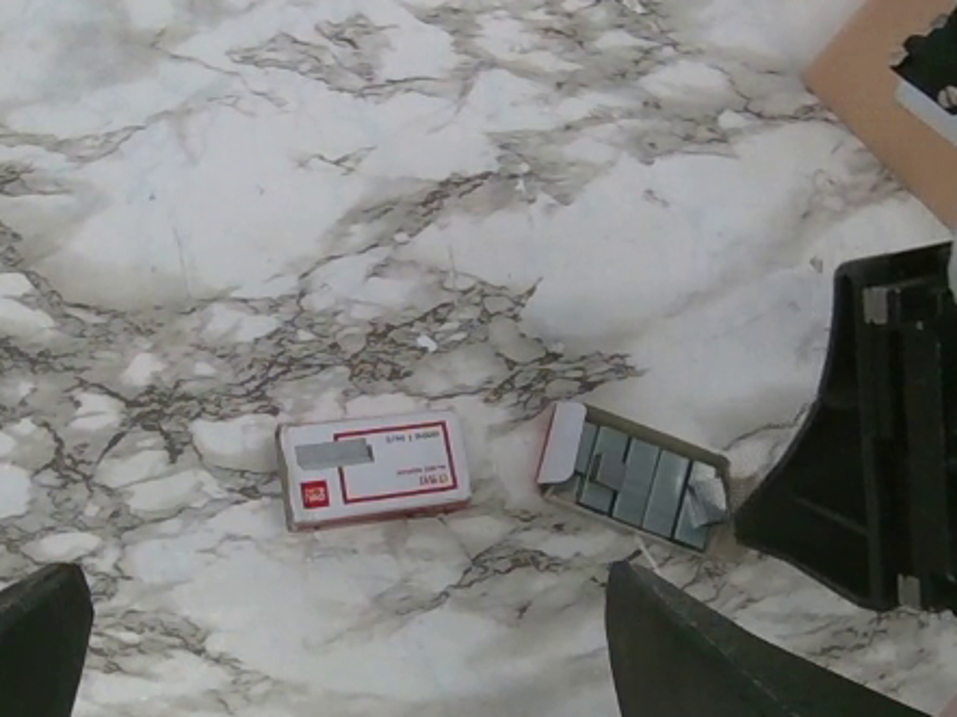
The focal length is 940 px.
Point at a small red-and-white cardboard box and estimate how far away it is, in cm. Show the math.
Pixel: (375, 466)
Endpoints: (282, 477), (462, 454)
Span in the image = sqrt((462 - 282)^2 + (477 - 454)^2) = 181 px
Real span ≈ 6.7 cm
Depth = focal length * real span / span in the image = 940 * 6.7 / 181 = 34.8 cm
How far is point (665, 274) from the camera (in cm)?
40.5
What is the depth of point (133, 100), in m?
0.386
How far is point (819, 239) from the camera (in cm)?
42.2
